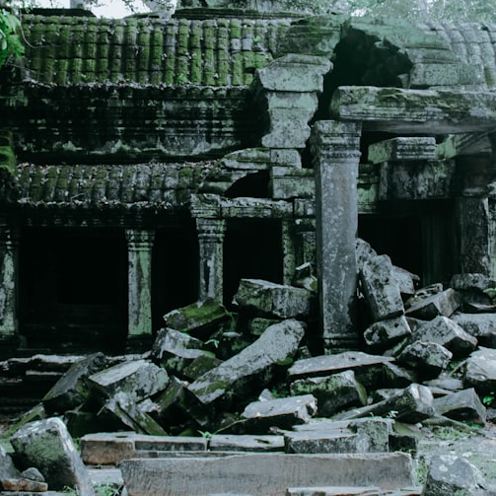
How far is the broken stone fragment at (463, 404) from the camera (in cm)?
681.6
